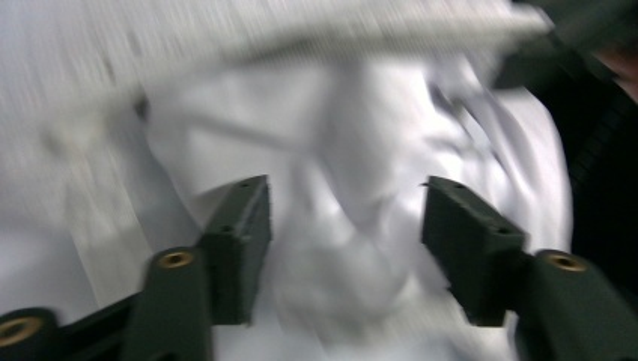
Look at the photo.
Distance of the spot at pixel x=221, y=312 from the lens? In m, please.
0.074 m
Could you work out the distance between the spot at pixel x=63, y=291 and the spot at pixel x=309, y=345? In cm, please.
7.9 cm
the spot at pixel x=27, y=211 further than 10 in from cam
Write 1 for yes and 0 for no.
0
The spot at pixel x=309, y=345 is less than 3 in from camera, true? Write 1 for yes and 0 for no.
0
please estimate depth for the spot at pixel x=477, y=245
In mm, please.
76 mm
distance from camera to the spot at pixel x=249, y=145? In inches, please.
4.5 in
